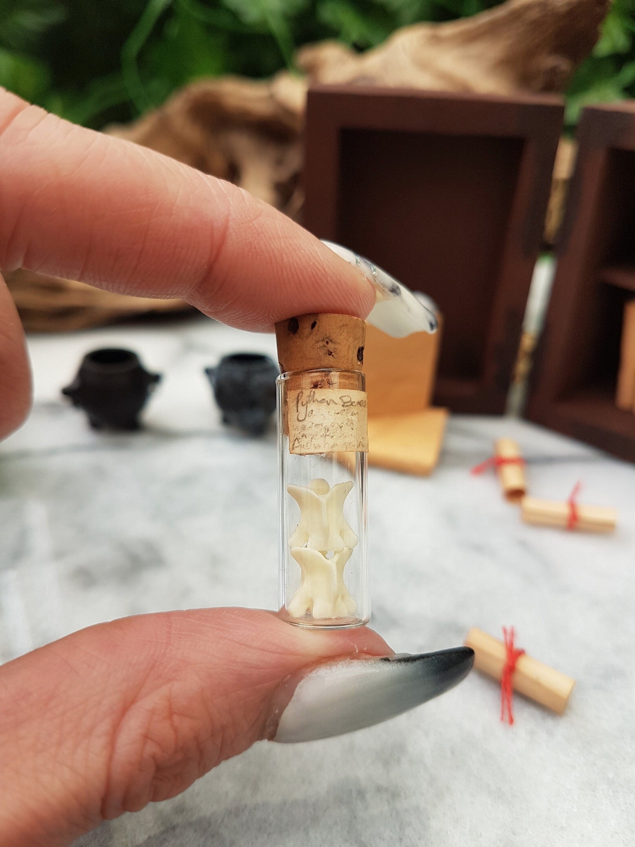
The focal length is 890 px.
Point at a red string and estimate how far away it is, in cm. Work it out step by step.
Location: (508, 675)
Endpoints: (509, 724), (511, 626)
Size in pixels = √((511 − 509)² + (724 − 626)²) = 98 px
Real size ≈ 1.3 cm
Distance from the camera = focal length × real size ÷ size in pixels = 890 × 1.3 ÷ 98 = 11.8 cm
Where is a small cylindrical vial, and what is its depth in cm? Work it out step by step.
Location: (321, 471)
Endpoints: (316, 314), (324, 624)
Size in pixels = √((324 − 316)² + (624 − 314)²) = 310 px
Real size ≈ 3.9 cm
Distance from the camera = focal length × real size ÷ size in pixels = 890 × 3.9 ÷ 310 = 11.2 cm
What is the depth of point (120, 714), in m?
0.101
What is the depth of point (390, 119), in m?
0.168
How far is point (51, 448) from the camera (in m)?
0.178
